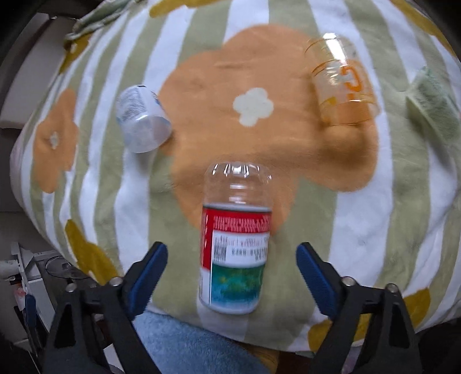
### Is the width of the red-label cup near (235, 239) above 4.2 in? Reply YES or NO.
NO.

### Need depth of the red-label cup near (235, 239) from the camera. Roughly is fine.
Somewhere near 13 cm.

